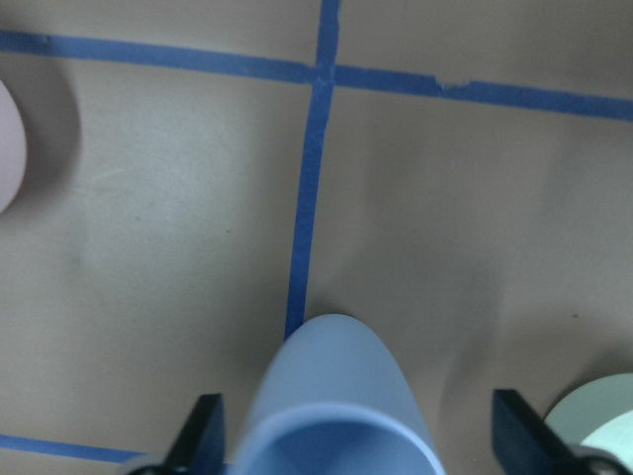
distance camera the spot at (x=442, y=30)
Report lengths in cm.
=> 21.5
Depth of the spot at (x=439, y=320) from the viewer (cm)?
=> 25.4
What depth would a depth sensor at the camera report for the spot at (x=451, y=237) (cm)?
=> 24.1
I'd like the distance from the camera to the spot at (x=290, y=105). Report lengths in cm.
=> 22.8
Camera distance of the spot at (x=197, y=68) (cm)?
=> 22.5
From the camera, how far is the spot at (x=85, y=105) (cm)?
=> 23.2
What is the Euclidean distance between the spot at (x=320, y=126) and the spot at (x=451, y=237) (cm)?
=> 8.9
